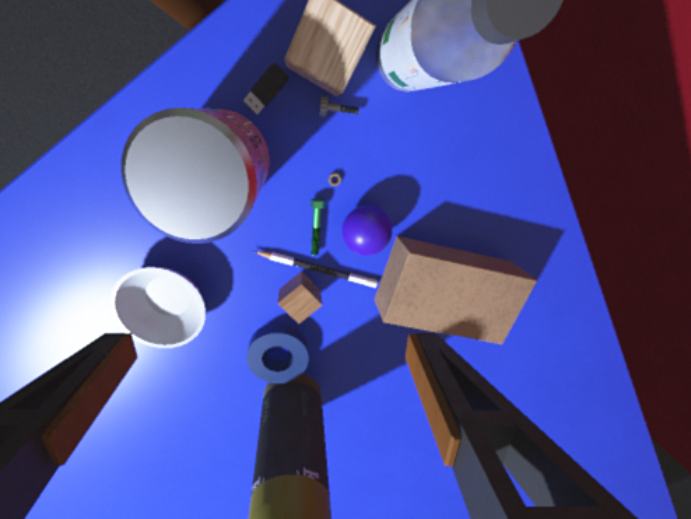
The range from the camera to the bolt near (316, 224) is 31 centimeters.
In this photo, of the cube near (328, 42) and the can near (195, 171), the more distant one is the cube.
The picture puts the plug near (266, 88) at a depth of 27 centimeters.
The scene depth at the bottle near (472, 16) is 16 centimeters.
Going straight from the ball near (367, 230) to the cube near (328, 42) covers 13 centimeters.
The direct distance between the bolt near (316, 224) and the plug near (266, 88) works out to 11 centimeters.
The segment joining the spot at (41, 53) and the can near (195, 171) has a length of 116 centimeters.
